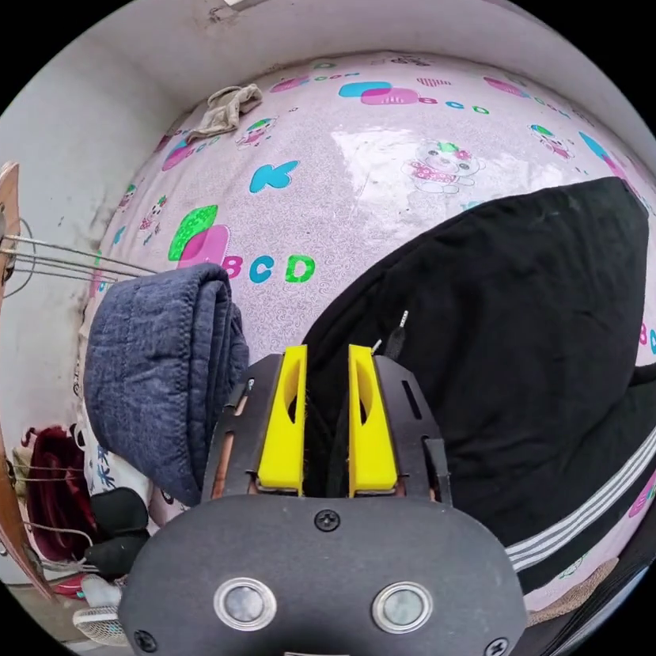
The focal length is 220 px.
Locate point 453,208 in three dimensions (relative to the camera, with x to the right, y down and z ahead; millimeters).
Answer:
(189, -185, 285)

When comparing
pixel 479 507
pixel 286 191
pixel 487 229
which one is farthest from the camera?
pixel 286 191

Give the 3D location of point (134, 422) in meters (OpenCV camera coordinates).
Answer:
(-0.238, 0.109, 0.192)

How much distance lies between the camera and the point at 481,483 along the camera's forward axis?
0.184m

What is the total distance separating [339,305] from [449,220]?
0.664 ft

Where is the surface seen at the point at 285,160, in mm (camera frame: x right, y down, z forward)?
(-88, -367, 407)

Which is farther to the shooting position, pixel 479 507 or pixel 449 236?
pixel 449 236

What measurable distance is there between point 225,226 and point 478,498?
0.599 metres

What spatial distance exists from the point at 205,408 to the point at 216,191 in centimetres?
50.2

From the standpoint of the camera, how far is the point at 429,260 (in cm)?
26.5

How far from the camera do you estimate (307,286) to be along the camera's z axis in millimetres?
318

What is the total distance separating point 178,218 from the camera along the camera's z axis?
1.543ft

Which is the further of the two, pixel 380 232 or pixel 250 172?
pixel 250 172

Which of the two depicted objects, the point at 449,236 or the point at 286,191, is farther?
the point at 286,191

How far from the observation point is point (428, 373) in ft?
0.765

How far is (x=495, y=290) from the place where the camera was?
23.3 cm

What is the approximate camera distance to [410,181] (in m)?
0.315

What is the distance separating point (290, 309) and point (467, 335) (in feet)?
0.768

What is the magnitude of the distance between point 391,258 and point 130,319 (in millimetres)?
344

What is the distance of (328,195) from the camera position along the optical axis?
13.77 inches

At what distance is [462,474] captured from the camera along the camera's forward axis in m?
0.197

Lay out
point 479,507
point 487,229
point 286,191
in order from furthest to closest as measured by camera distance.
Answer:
point 286,191
point 487,229
point 479,507

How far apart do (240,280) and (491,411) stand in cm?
40.8
